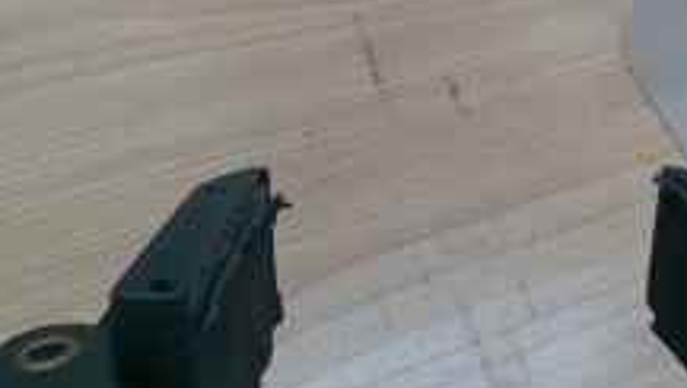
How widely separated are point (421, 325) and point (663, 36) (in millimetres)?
103

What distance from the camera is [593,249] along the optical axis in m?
0.18

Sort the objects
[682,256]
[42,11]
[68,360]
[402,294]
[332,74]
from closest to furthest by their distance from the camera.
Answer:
[68,360] < [682,256] < [402,294] < [332,74] < [42,11]

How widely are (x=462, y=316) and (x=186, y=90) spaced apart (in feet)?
0.35

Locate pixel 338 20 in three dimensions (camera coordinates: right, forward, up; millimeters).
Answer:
(-1, 221, 56)

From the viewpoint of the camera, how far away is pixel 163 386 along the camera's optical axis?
0.240 feet

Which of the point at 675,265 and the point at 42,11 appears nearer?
the point at 675,265

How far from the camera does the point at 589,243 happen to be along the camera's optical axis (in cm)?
17.9

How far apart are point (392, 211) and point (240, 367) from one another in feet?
0.35

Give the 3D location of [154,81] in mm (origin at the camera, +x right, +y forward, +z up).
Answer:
(-57, 215, 35)

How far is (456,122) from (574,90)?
3.8 centimetres

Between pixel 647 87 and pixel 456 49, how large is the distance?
2.30 inches

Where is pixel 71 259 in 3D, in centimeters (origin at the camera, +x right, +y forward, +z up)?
(-7.1, 18.8, -1.7)

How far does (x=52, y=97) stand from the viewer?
214 millimetres

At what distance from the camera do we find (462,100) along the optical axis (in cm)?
20.3

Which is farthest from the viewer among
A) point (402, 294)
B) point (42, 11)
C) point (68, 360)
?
point (42, 11)

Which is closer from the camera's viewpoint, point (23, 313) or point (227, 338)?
point (227, 338)

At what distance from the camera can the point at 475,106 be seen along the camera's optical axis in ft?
0.66

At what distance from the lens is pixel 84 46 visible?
0.22 m

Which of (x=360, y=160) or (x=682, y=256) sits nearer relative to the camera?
(x=682, y=256)

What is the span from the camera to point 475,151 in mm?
195

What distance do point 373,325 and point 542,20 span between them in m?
0.11

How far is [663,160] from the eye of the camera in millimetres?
189
